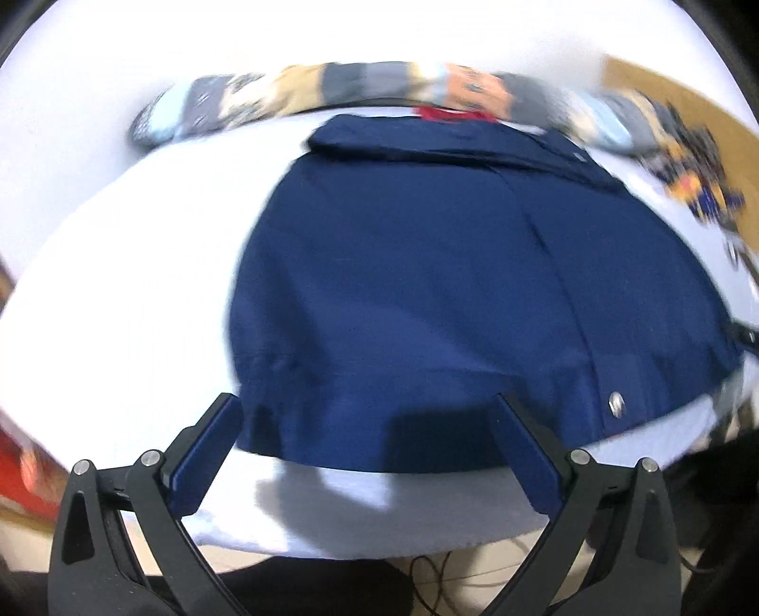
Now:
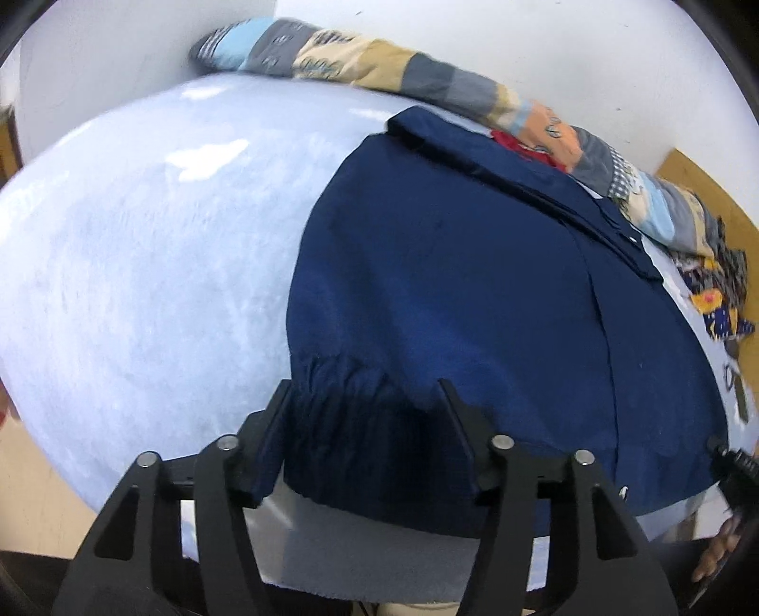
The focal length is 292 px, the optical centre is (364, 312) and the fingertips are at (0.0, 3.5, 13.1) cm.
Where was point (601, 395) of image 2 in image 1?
[557, 313]
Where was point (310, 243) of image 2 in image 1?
[244, 272]
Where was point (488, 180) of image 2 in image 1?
[410, 158]
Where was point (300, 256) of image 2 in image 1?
[236, 286]
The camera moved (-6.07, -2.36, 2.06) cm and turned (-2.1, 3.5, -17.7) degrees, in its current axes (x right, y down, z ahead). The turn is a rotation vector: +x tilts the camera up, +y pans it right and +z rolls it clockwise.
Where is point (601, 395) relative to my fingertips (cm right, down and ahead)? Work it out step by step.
In image 1: (557, 313)
Lens distortion: too large to triangulate
Estimated depth ≈ 14.2 cm
Right of the camera ≈ 15.9 cm
Down from the camera ≈ 5.6 cm
Offset = (right, down, depth) − fingertips = (15.9, 5.6, 14.2) − (0.0, 3.5, 13.1) = (15.9, 2.1, 1.1) cm
Between the fingers? no
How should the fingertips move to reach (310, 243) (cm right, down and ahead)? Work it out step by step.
In image 1: (244, 272)
Lens distortion: too large to triangulate
Estimated depth ≈ 16.0 cm
Right of the camera = (x − centre x) × depth ÷ focal length = (310 − 364) × 16.0 ÷ 292 = -3.0 cm
Down from the camera = (y − centre y) × depth ÷ focal length = (243 − 312) × 16.0 ÷ 292 = -3.8 cm
Offset = (right, down, depth) − fingertips = (-3.0, -3.8, 16.0) − (0.0, 3.5, 13.1) = (-3.0, -7.3, 2.9) cm
Between the fingers? no
